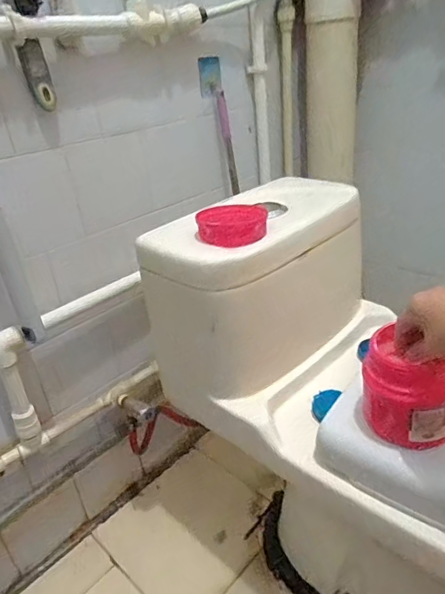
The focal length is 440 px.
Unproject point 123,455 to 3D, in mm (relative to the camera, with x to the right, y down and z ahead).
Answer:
(-217, 346, 970)

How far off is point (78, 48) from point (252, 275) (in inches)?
17.32

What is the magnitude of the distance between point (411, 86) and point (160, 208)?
0.668 m

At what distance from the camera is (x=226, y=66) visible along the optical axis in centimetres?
93.3

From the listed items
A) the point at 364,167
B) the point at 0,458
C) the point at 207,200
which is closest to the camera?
the point at 0,458

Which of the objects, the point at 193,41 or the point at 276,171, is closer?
the point at 193,41

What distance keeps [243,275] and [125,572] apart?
66.1 cm

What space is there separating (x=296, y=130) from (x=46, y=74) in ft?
2.151

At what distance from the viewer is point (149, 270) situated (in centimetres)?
59.7

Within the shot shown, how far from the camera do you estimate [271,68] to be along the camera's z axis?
39.86 inches

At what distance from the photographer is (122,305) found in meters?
0.855

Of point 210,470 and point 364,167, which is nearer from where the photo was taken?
point 210,470

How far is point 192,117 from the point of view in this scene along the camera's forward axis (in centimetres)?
87.4

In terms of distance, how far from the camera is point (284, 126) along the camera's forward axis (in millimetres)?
1067

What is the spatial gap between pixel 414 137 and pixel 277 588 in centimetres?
103.4

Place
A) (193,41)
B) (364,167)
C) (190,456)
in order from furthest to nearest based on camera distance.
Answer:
(364,167) → (190,456) → (193,41)

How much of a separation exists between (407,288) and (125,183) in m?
0.829

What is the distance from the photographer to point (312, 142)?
107.4cm

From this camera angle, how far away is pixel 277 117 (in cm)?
106.1

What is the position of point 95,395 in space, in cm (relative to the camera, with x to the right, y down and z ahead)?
(-24.0, 18.6, 83.5)

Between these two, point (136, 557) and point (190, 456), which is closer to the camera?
point (136, 557)

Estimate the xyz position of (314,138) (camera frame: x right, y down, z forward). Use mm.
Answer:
(221, -380, 1066)

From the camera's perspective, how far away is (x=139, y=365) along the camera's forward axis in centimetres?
88.0
